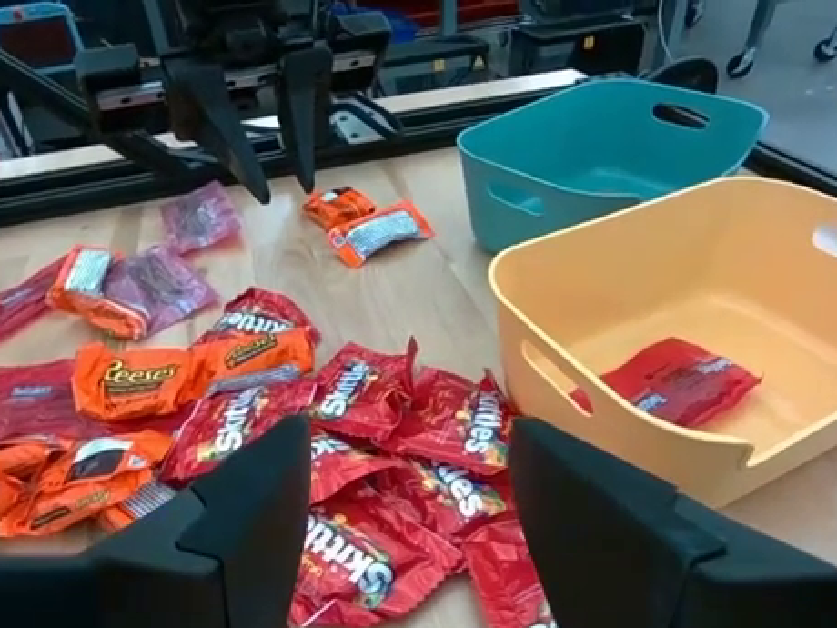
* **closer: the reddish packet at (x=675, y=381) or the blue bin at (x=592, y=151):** the reddish packet
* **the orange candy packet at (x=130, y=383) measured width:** 6.0 centimeters
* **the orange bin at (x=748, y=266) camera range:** 35.8 centimeters
